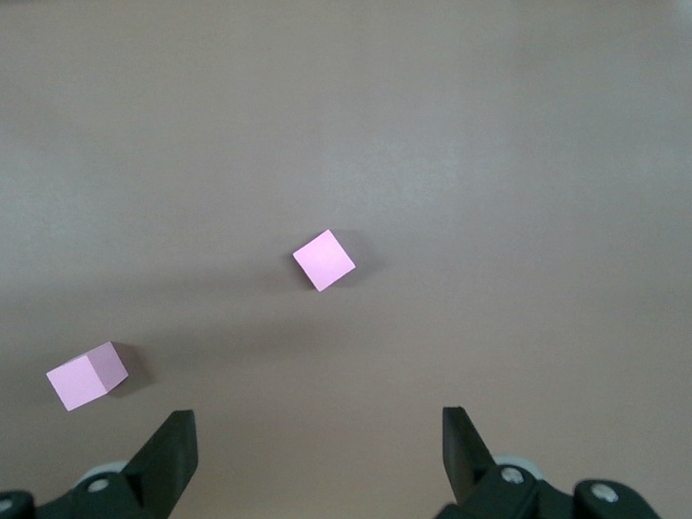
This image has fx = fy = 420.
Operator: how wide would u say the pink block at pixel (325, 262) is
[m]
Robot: 0.059 metres
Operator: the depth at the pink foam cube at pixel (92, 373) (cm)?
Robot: 55.4 centimetres
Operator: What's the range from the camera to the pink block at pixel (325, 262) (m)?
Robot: 0.561 metres
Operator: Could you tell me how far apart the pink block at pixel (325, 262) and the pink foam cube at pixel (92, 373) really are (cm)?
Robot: 34.6 centimetres
